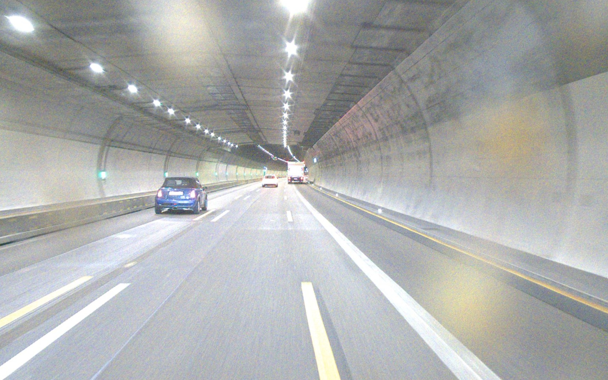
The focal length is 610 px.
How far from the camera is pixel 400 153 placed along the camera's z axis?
25746 millimetres

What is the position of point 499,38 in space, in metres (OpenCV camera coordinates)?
(3.94, -2.91, 12.10)

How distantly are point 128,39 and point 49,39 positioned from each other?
2.08 metres

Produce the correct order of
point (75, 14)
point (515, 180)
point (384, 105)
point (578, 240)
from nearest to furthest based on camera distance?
point (578, 240) < point (515, 180) < point (75, 14) < point (384, 105)

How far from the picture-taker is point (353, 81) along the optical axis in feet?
79.3

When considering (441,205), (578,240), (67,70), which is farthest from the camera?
(67,70)

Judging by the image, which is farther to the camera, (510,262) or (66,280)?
(510,262)

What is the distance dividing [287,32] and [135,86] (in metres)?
10.8

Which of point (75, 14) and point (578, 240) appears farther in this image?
point (75, 14)

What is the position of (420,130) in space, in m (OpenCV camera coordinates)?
(4.12, -2.00, 21.33)

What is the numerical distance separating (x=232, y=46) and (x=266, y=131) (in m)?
37.6

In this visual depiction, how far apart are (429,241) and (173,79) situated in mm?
14695

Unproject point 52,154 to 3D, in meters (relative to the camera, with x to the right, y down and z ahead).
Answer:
(-11.77, -1.59, 28.42)

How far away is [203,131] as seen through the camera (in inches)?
2062

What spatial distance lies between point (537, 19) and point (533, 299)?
519 centimetres

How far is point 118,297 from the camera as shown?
24.3 feet

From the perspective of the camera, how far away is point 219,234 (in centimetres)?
1567

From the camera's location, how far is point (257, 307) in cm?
702

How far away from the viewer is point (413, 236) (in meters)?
15.4

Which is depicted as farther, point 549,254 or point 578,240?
point 549,254

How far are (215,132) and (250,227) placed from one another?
38.3 meters

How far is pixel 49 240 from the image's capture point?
13885 mm

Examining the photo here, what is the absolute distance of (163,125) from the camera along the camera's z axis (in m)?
44.3
